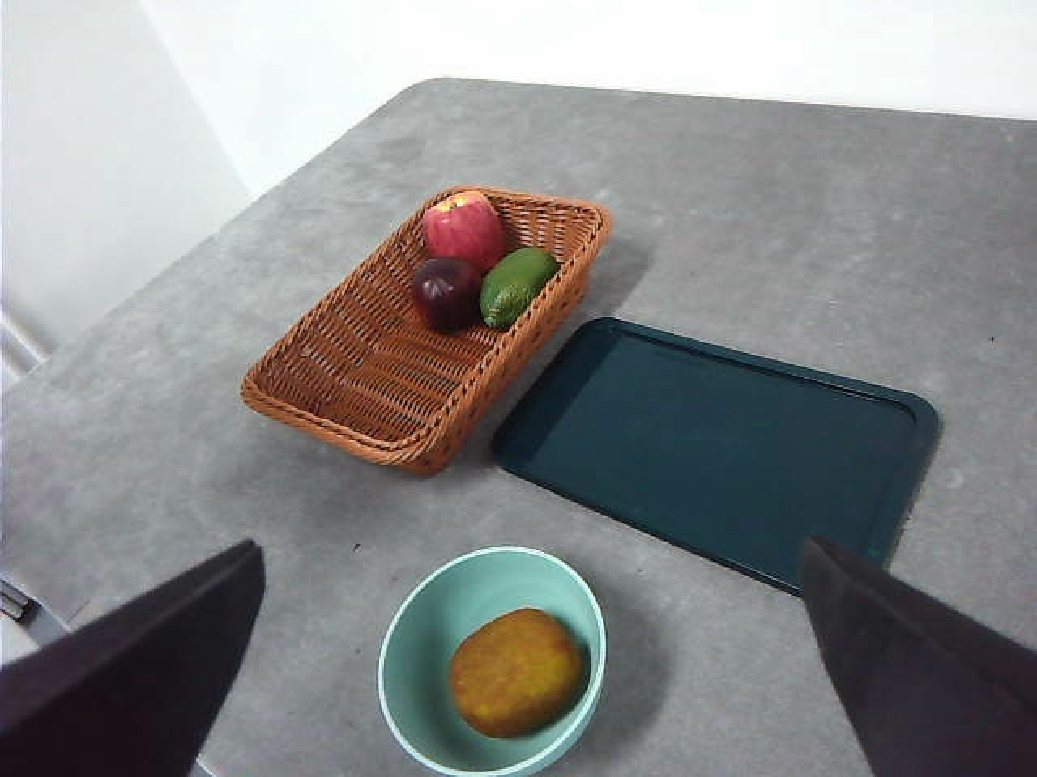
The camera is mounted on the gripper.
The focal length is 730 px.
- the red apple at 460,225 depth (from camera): 62.2 centimetres
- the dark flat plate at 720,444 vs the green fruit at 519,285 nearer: the dark flat plate
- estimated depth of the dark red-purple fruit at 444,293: 59.0 centimetres
